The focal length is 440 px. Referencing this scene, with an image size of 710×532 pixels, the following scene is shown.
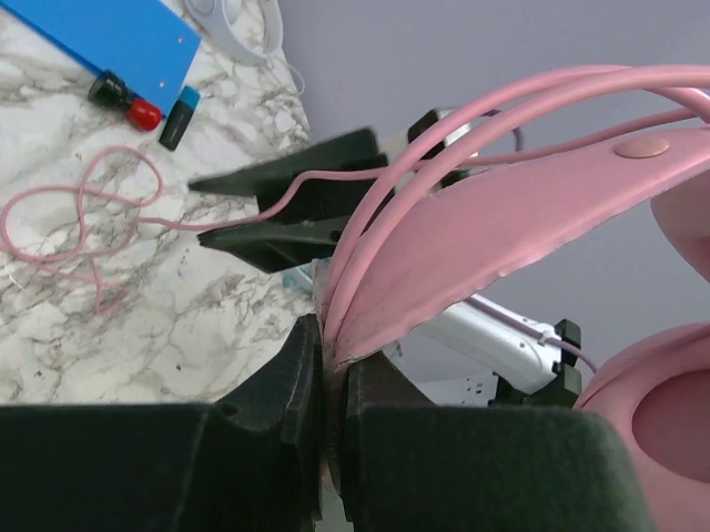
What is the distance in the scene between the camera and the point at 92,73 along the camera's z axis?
527 millimetres

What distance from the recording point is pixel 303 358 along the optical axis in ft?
0.329

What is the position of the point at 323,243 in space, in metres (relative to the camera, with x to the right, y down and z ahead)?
(-0.023, -0.018, 0.281)

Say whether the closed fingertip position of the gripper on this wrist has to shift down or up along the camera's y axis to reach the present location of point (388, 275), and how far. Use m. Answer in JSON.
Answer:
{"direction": "up", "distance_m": 0.018}

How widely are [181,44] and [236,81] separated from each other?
0.119 meters

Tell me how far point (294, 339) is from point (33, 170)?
49.2cm

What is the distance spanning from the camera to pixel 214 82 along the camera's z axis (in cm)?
68.4

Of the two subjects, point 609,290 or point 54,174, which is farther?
point 609,290

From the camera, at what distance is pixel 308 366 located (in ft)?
0.314

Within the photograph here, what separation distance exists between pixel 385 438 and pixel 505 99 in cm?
11.4

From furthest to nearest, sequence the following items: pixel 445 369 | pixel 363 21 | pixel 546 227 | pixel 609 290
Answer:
pixel 445 369, pixel 363 21, pixel 609 290, pixel 546 227

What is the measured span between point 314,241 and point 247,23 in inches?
26.38

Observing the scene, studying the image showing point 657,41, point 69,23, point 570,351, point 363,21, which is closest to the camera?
point 570,351

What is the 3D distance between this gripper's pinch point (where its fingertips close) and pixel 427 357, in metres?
0.836

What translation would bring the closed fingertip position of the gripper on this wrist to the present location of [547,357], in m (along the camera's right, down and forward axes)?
(0.191, 0.065, 0.274)

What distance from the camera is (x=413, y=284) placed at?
106 mm

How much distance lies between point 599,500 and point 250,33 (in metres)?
0.888

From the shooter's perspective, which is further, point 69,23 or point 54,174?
point 69,23

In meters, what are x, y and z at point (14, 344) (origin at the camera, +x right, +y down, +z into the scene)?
(-0.336, 0.071, 0.420)

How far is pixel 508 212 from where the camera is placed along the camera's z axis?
0.353ft

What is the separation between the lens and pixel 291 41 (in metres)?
0.869

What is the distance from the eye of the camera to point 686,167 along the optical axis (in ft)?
0.318

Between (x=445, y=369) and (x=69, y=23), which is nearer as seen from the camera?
(x=69, y=23)

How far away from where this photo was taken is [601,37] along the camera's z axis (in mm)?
627

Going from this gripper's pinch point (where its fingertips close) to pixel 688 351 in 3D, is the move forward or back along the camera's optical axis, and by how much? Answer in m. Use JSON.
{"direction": "forward", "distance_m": 0.051}

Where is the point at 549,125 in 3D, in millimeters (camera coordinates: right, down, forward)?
(311, -237, 704)

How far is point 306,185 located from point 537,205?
220mm
